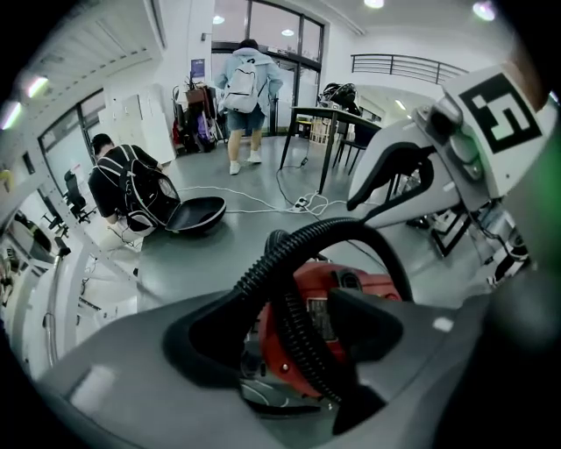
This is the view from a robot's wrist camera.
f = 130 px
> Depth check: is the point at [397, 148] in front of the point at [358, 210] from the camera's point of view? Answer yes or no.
Yes
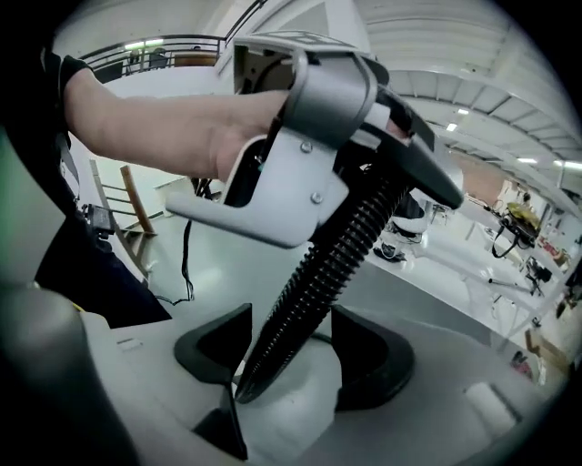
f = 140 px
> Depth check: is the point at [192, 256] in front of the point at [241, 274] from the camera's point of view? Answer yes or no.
No
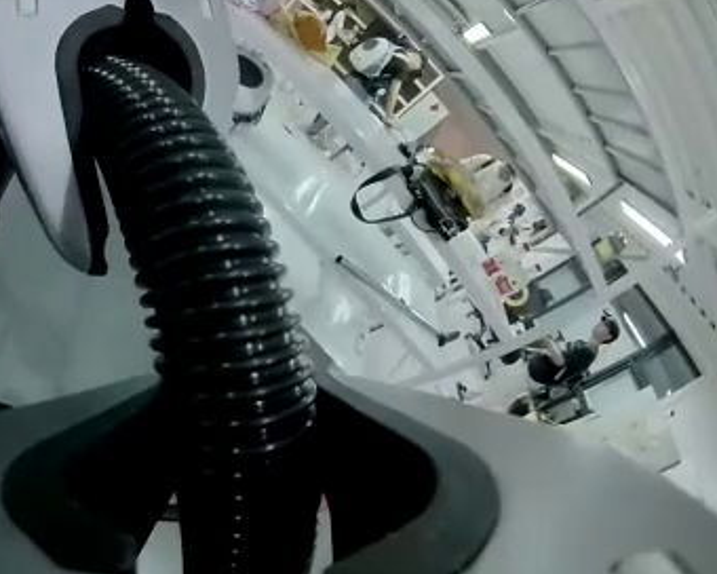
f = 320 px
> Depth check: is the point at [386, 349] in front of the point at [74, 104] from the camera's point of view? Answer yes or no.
No
